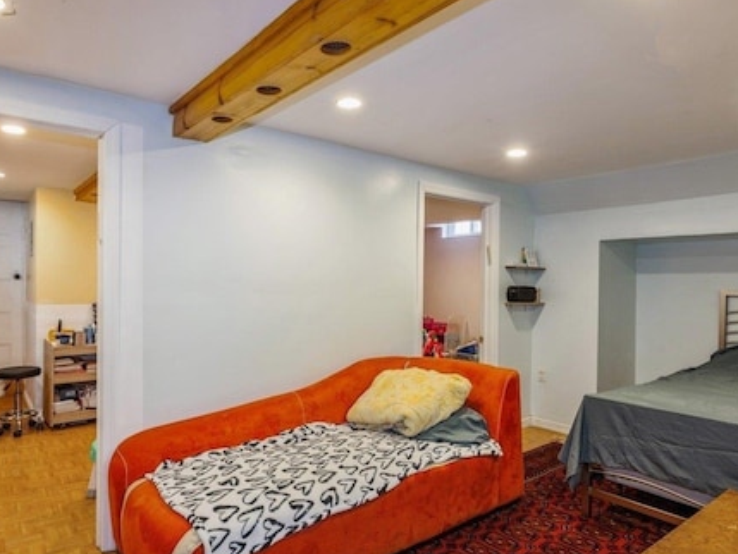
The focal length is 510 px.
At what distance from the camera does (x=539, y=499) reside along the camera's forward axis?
3.18 m

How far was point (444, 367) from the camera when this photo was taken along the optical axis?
3314 mm

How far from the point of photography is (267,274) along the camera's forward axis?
302 cm

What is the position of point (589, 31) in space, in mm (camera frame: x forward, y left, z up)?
(1962, -787, 879)

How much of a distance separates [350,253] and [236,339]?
101 cm

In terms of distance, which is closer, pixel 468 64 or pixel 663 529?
pixel 468 64

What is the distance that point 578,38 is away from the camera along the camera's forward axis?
6.61 feet

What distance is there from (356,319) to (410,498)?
1361 millimetres

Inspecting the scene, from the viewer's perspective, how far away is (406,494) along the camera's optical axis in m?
2.40

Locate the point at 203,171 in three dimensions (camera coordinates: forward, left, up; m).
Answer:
(2.76, 0.90, 0.57)

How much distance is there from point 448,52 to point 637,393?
231cm

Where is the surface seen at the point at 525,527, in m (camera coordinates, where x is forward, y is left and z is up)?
(2.81, -0.86, -1.38)

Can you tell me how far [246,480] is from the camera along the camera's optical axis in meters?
2.12

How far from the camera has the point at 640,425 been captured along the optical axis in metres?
2.86

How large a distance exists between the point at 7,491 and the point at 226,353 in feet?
5.79

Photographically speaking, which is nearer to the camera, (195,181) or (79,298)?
(195,181)

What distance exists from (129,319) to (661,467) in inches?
113

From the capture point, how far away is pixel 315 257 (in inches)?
129

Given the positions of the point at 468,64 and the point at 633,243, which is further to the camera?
the point at 633,243

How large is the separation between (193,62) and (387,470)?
2.00 m

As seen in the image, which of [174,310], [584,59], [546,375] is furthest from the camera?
[546,375]

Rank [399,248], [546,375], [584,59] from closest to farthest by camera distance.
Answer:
[584,59] → [399,248] → [546,375]

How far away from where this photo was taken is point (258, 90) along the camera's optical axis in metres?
2.03
